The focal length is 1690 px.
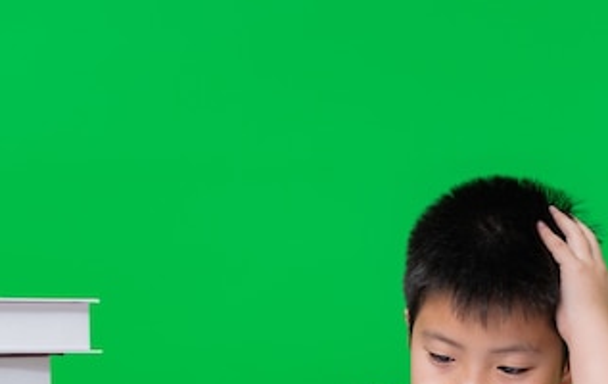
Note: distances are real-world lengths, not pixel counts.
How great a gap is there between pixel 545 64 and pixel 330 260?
0.48m

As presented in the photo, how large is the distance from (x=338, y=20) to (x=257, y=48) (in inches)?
5.6

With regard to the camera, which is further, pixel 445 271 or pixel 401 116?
pixel 401 116

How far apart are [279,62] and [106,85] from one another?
0.29m

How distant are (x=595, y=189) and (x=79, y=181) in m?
0.85

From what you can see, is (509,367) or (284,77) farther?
(284,77)

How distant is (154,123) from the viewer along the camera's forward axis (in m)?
2.79

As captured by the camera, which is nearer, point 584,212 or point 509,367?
point 509,367

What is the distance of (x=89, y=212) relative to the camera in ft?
9.10

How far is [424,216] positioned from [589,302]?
0.26 meters

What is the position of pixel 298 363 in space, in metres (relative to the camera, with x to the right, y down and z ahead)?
(-0.01, 0.28, 2.76)

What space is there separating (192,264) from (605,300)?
1.15 metres

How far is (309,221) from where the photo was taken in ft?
9.13

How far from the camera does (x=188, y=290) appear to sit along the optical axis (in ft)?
9.07

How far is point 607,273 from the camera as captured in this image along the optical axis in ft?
5.70

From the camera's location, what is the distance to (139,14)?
2803 millimetres

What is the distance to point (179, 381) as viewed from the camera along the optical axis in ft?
9.08

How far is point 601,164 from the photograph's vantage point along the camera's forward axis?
2787 mm

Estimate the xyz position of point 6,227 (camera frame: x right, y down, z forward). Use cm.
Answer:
(-49, 6, 277)

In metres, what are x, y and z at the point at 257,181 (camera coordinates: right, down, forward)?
(-0.08, -0.02, 2.79)

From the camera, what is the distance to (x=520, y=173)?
2785 millimetres
